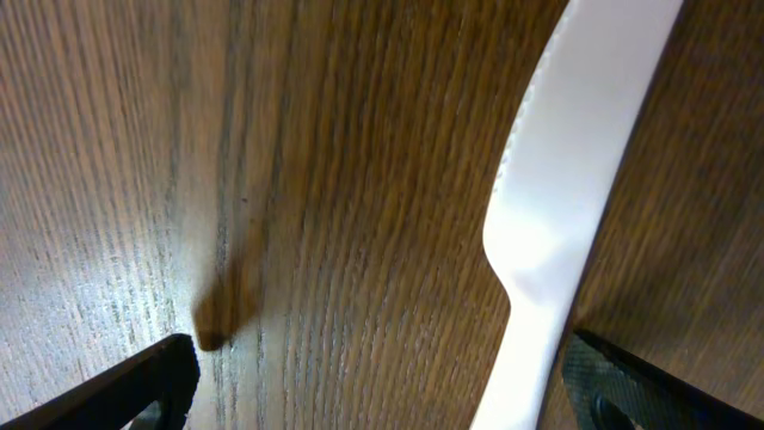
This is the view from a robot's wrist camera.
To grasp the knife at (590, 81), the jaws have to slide right.
